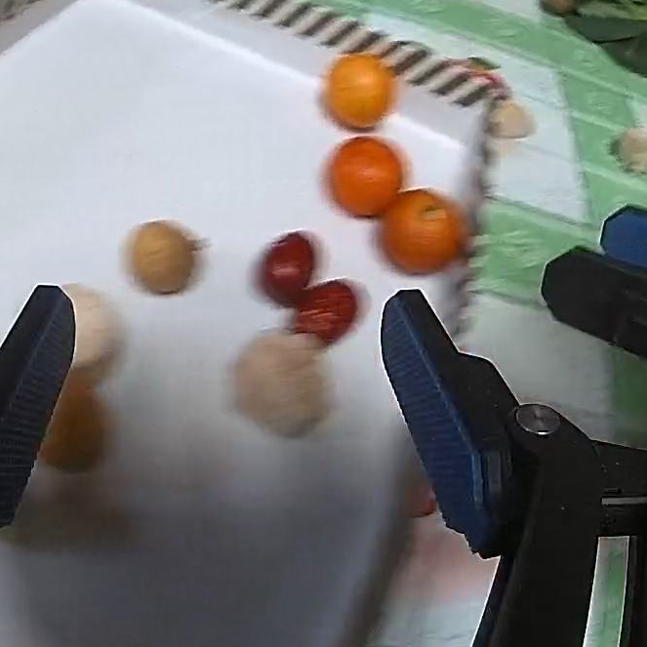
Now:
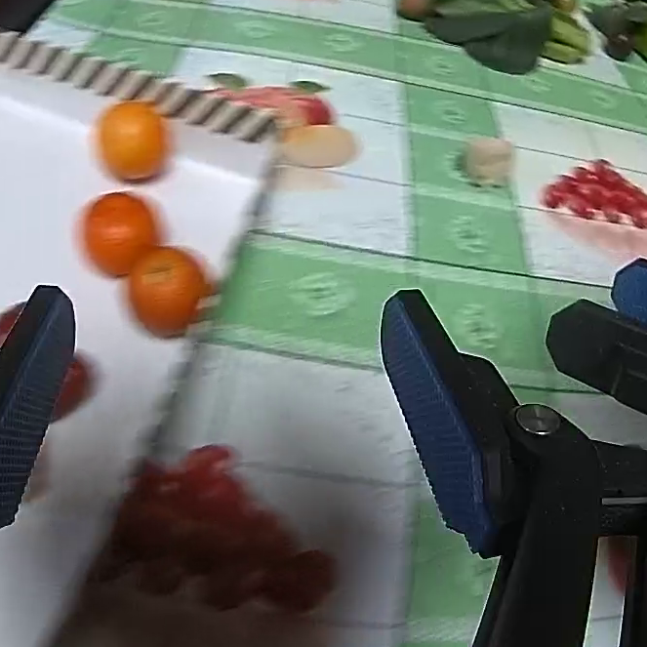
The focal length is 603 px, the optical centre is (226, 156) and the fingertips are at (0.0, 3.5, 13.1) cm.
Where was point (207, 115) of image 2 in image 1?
[425, 76]
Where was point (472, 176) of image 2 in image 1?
[625, 162]
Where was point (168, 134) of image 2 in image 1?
[392, 89]
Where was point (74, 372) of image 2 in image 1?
[343, 303]
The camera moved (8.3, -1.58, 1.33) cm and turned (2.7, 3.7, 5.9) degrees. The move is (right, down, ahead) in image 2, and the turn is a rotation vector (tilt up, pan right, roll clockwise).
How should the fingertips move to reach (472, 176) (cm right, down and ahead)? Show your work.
Match in image 1: (625, 162)
Lens distortion: too large to triangulate
Estimated depth ≈ 29.1 cm
Right of the camera ≈ 12.7 cm
Down from the camera ≈ 1.0 cm
Offset = (right, down, depth) - fingertips = (12.7, 1.0, 29.1) - (0.0, 3.5, 13.1) = (12.7, -2.5, 16.0) cm
Between the fingers? no
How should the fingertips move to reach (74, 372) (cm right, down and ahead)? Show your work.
Match in image 1: (343, 303)
Lens distortion: significant, but it mostly cancels in the depth
Without the rotation = (343, 303) rotated by (-2.7, -3.7, -5.9) degrees = (320, 321)
Parallax in x = 320 - 74 = 246 px
Pixels from centre = 320 - 226 = 94 px
Depth = (focal length * move right - pixels from centre * move ahead) / parallax = (603 * 8.3 - 94 * 1.33) / 246 = (5004.9 - 125.02) / 246 = 4879.88 / 246 = 19.8 cm
Right of the camera ≈ -5.3 cm
Down from the camera ≈ 7.6 cm
Offset = (right, down, depth) - fingertips = (-5.3, 7.6, 19.8) - (0.0, 3.5, 13.1) = (-5.3, 4.1, 6.7) cm
Between the fingers? no
